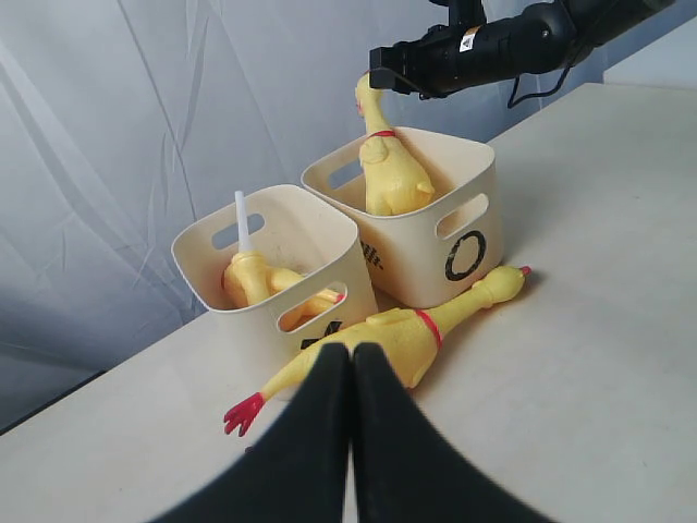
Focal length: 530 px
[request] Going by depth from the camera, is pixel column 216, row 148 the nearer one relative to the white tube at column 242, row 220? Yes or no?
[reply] no
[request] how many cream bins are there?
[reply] There are two cream bins.
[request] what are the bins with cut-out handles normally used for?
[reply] storing and carrying things
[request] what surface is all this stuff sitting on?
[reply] a plain white tabletop
